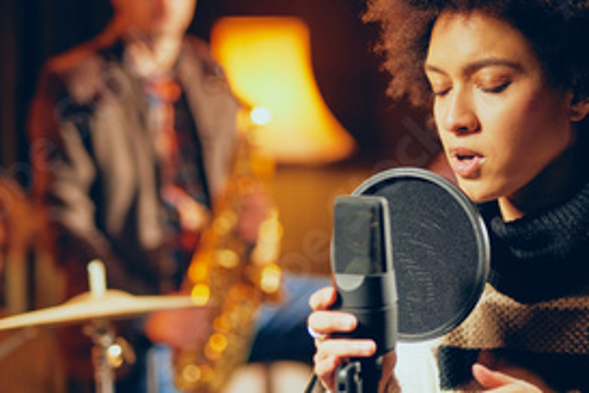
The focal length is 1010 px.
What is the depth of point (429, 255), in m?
1.101
